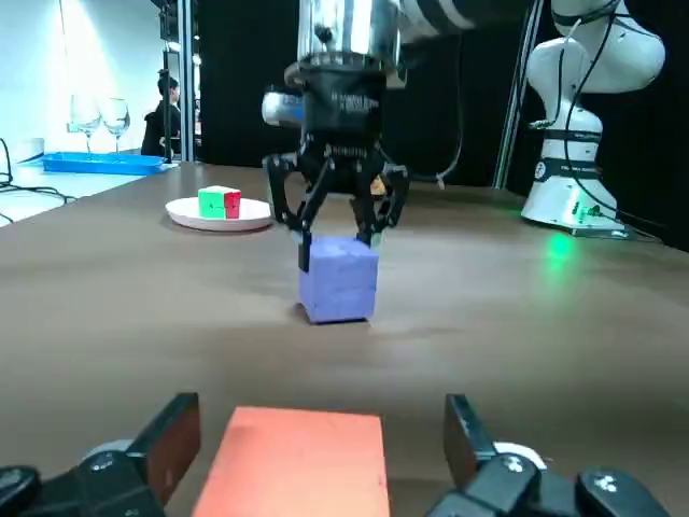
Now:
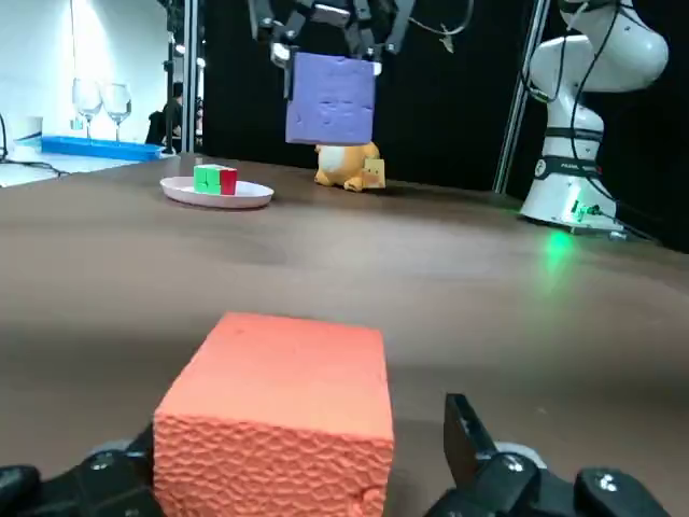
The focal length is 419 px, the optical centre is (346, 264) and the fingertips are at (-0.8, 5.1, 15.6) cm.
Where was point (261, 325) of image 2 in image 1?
[272, 422]
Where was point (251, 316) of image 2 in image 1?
[263, 410]
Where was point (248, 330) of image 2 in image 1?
[261, 429]
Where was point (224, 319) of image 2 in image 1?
[238, 414]
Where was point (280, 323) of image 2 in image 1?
[289, 417]
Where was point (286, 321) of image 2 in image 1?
[294, 414]
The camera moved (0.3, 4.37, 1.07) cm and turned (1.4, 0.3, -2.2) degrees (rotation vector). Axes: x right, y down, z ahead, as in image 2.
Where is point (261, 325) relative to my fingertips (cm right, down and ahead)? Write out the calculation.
Same point in image 1: (272, 422)
Lens distortion: small
Corrected for the turn = (272, 422) rotated by (-1.4, -0.3, 2.2) degrees = (263, 431)
Parallax in y = 431 - 325 = 106 px
Pixels from centre = 431 - 264 = 167 px
Depth = (focal length × move down - pixels from centre × move ahead) / parallax = (419 × 4.37 - 167 × 1.07) / 106 = (1831.03 - 178.69) / 106 = 1652.34 / 106 = 15.6 cm
Right of the camera = (x - centre x) × depth / focal length = (261 - 346) × 15.6 / 419 = -3.2 cm
Down from the camera = (y - centre y) × depth / focal length = (325 - 264) × 15.6 / 419 = 2.3 cm
Offset = (right, down, depth) - fingertips = (-3.2, 2.3, 15.6) - (-0.8, 5.1, 15.6) = (-2.4, -2.8, 0.0) cm
If I closed now, would that point be between the fingertips? no
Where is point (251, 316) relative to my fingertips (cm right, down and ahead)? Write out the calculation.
Same point in image 1: (263, 410)
Lens distortion: small
Corrected for the turn = (263, 410) rotated by (-1.4, -0.3, 2.2) degrees = (254, 418)
Parallax in y = 418 - 316 = 102 px
Pixels from centre = 418 - 264 = 154 px
Depth = (focal length × move down - pixels from centre × move ahead) / parallax = (419 × 4.37 - 154 × 1.07) / 102 = (1831.03 - 164.78) / 102 = 1666.25 / 102 = 16.3 cm
Right of the camera = (x - centre x) × depth / focal length = (251 - 346) × 16.3 / 419 = -3.7 cm
Down from the camera = (y - centre y) × depth / focal length = (316 - 264) × 16.3 / 419 = 2.0 cm
Offset = (right, down, depth) - fingertips = (-3.7, 2.0, 16.3) - (-0.8, 5.1, 15.6) = (-2.9, -3.1, 0.7) cm
If I closed now, would that point be between the fingertips? no
